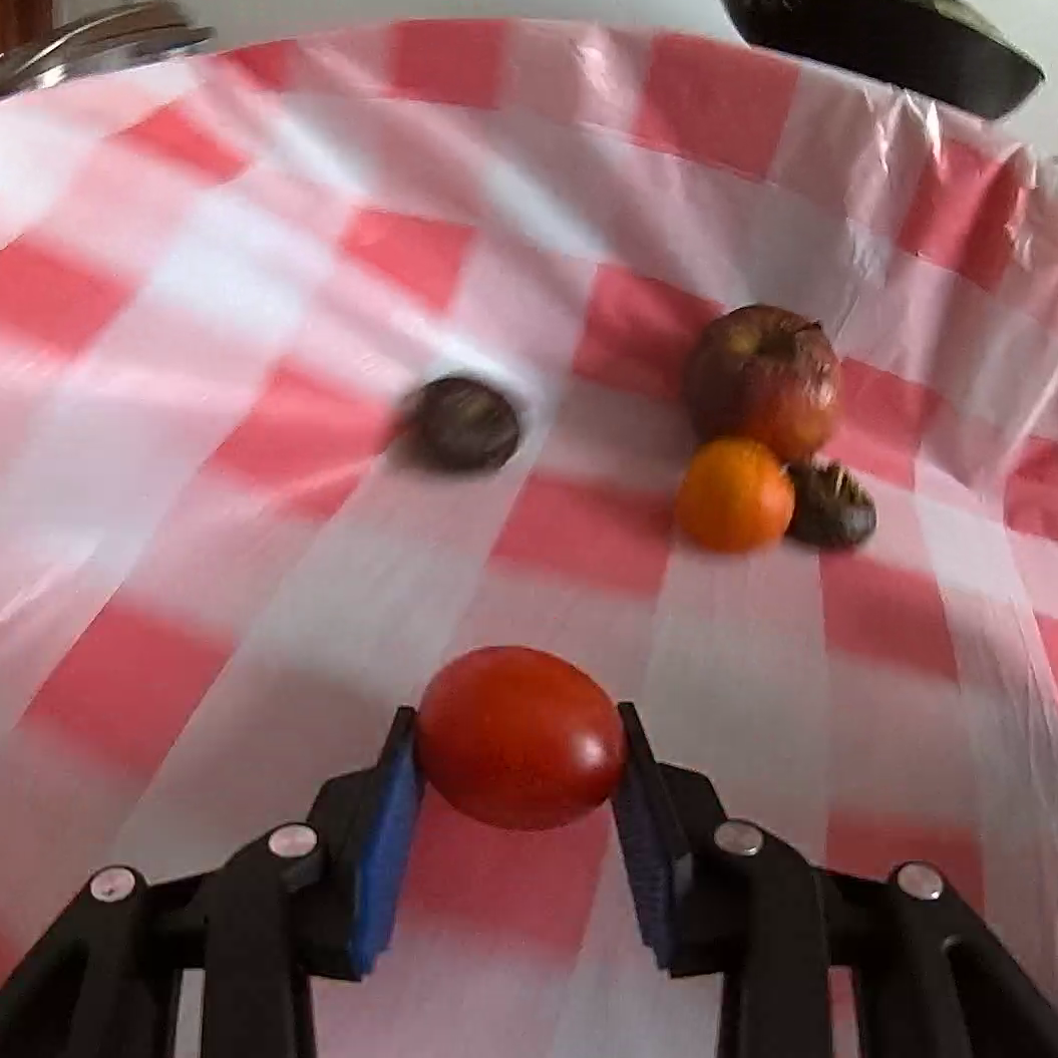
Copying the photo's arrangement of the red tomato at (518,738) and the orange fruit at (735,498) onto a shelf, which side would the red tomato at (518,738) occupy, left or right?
left
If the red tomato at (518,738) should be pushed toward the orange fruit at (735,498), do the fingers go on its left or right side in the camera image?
left
